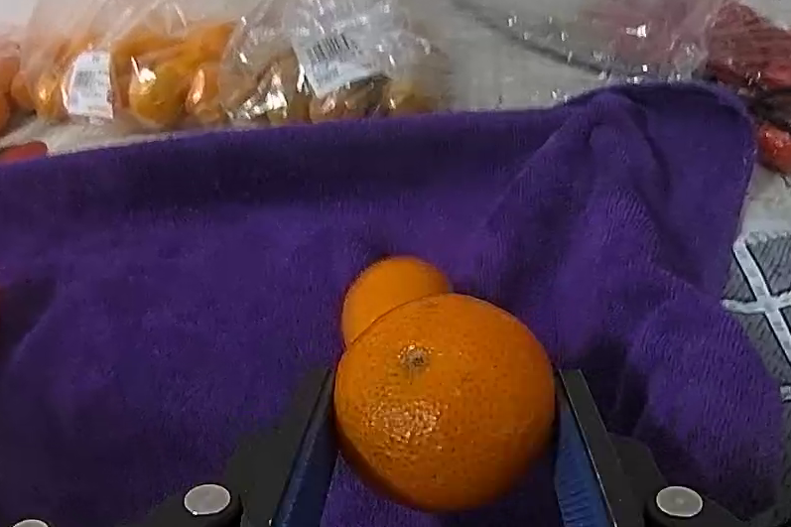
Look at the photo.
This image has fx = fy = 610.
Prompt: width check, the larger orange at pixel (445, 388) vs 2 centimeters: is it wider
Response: yes

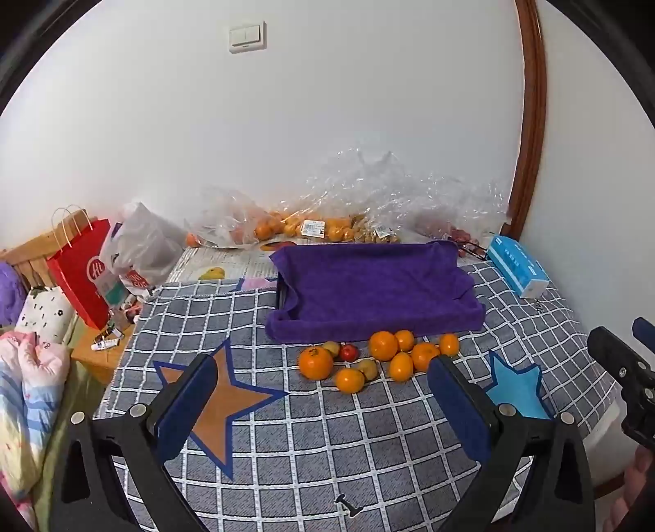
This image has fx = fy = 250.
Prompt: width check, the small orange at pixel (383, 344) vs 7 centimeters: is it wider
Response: no

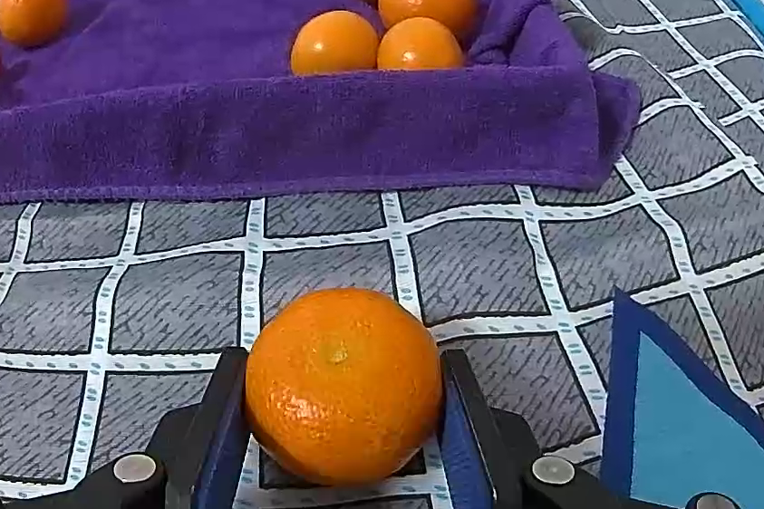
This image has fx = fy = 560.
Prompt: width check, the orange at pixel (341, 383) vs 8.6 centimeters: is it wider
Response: no

